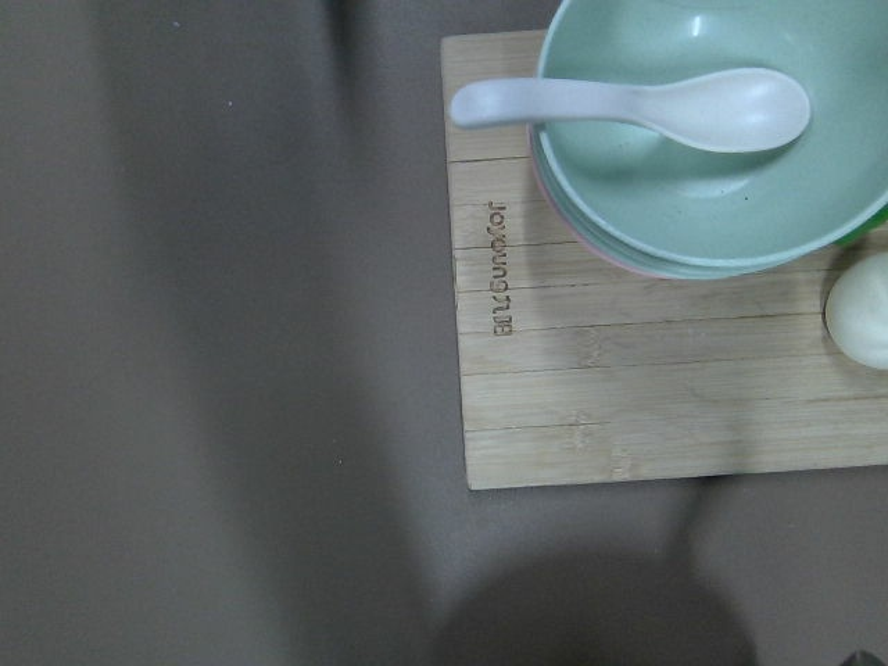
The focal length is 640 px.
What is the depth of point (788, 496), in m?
0.363
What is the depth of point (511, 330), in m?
0.344
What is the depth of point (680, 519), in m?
0.365
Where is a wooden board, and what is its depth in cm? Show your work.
Position in the image: (612, 375)
Edges: (457, 305), (831, 285)
Size in the image = sqrt((831 - 457)**2 + (305 - 285)**2) = 375 px
Physical size ~ 19.9 cm
Distance = focal length * physical size / size in the image = 640 * 19.9 / 375 = 34.0 cm
